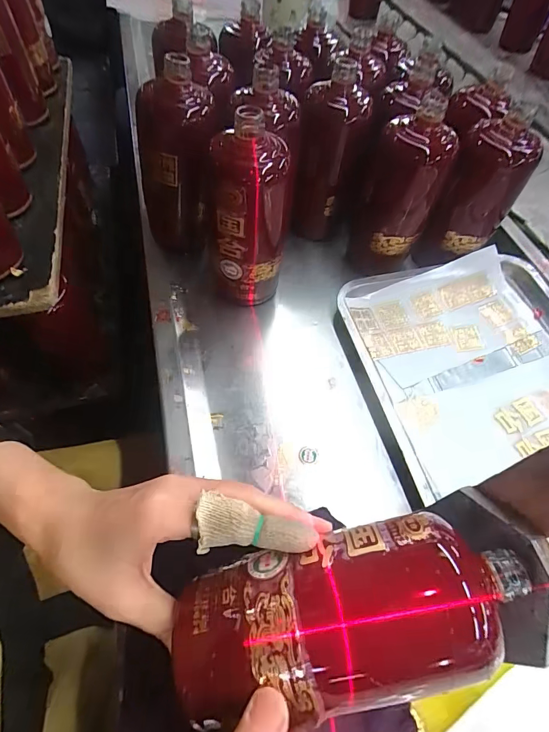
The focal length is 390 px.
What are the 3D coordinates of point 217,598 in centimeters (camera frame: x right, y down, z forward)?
(-3.1, 12.5, 20.9)

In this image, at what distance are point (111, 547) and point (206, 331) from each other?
9.91 inches

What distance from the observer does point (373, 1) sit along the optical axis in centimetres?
103.4

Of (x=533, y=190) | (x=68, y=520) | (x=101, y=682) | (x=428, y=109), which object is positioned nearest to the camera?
(x=68, y=520)

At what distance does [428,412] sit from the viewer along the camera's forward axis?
39.7cm

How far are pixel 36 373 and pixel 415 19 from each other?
1224 millimetres

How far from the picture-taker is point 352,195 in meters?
0.464

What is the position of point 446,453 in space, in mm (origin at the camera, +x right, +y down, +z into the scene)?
(165, 84, 373)

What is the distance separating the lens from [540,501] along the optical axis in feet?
0.695

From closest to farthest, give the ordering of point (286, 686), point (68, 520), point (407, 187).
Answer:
point (286, 686) → point (68, 520) → point (407, 187)

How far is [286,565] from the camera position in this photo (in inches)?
8.34

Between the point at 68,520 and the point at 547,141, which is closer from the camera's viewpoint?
the point at 68,520

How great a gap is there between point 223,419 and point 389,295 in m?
0.250

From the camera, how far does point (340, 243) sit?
52.4 cm

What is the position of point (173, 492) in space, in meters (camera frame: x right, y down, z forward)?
(-0.059, 0.073, 0.225)

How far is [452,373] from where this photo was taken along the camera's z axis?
425 mm

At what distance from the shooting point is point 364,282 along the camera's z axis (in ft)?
1.530

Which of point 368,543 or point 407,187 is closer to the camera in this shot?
point 368,543

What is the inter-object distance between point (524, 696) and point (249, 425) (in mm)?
282

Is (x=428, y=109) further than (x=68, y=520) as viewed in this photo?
Yes

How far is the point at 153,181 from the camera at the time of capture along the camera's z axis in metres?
0.415

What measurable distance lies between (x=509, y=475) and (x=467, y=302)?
303mm

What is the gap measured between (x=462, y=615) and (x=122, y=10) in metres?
1.209
